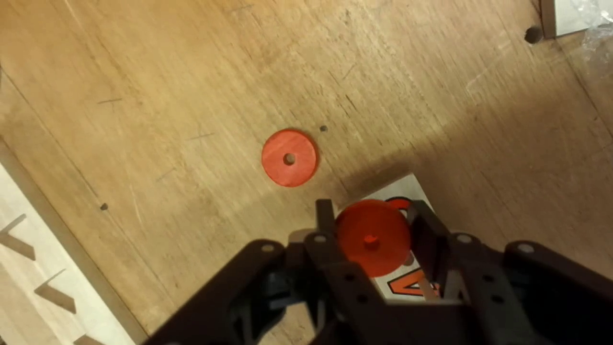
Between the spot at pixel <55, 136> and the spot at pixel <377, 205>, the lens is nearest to the spot at pixel <377, 205>.
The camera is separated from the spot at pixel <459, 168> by 22.2cm.
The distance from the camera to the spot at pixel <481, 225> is 22.6cm.
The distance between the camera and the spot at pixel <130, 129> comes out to 24.4cm.
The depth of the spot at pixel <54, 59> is 24.2cm.
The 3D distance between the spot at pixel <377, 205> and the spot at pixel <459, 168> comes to 9.0cm.
